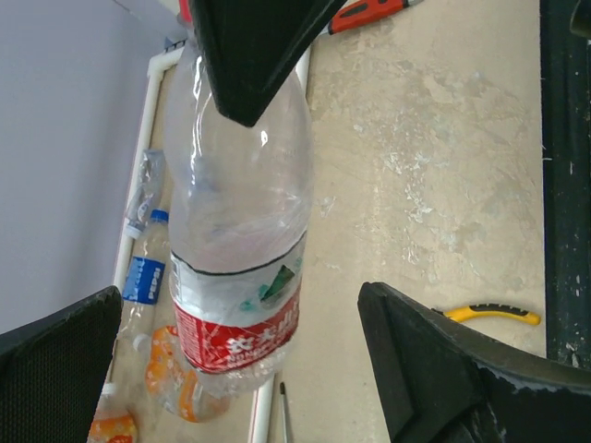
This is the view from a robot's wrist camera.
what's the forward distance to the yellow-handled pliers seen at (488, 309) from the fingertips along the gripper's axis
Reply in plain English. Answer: Looking down the gripper's axis, the fingertips are behind the yellow-handled pliers seen at (488, 309) by 11.7 centimeters.
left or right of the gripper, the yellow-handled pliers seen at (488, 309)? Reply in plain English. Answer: With the gripper as reference, the yellow-handled pliers seen at (488, 309) sit to the right.
